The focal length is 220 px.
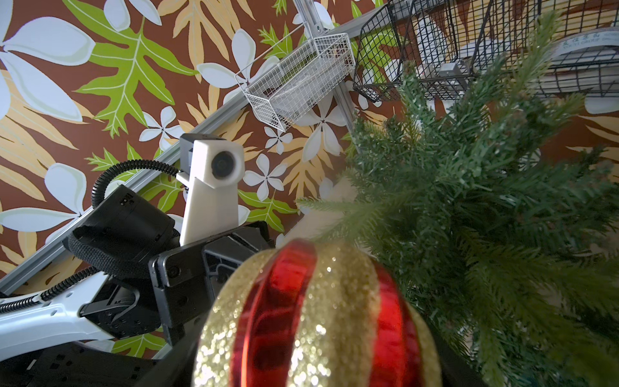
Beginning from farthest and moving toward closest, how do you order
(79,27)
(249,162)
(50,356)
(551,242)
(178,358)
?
1. (249,162)
2. (79,27)
3. (50,356)
4. (551,242)
5. (178,358)

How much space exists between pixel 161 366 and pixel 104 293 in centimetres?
25.7

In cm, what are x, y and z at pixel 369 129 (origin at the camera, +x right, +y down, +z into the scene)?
(5.2, -5.0, 18.3)

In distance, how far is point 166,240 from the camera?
210 mm

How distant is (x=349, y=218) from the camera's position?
181 millimetres

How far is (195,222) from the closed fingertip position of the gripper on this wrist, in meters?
0.123

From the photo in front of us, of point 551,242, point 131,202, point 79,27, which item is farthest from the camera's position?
point 79,27

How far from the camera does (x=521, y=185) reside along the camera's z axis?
157 mm

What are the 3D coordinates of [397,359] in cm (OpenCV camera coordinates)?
(2.1, 3.6, 5.1)

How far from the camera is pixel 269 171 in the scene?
71.4 centimetres

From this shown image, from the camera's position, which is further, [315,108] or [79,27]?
[315,108]

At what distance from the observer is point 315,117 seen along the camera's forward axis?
74.7cm

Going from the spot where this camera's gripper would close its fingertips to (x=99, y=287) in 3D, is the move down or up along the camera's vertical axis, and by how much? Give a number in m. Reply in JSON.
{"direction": "down", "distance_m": 0.047}

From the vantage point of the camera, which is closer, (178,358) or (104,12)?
(178,358)

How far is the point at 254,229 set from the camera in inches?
7.51

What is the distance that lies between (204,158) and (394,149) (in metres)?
0.157

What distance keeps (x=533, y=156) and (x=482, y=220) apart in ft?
0.185

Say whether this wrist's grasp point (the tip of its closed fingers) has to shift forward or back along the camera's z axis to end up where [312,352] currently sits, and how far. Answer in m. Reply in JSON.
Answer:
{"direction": "back", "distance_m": 0.047}

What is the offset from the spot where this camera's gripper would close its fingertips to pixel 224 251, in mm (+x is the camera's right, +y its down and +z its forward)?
(-62, -11, 63)

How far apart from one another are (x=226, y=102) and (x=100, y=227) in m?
0.484

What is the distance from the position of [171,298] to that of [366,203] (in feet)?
0.545

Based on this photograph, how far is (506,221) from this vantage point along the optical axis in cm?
17.2

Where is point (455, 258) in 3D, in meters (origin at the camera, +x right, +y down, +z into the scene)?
(0.125, 0.052, 0.184)

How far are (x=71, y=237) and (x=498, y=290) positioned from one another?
328 mm

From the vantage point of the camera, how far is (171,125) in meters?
0.541

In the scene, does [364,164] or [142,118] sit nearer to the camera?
[364,164]

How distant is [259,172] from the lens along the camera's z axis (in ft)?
2.291
